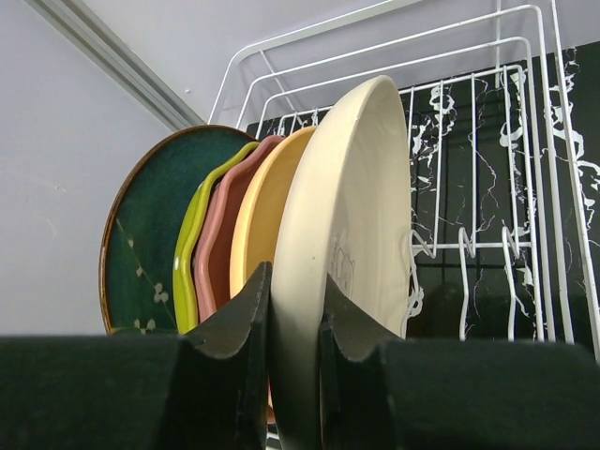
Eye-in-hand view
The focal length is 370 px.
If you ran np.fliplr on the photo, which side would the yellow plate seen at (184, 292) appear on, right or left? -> right
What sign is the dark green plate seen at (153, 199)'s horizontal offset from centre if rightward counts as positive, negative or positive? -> negative
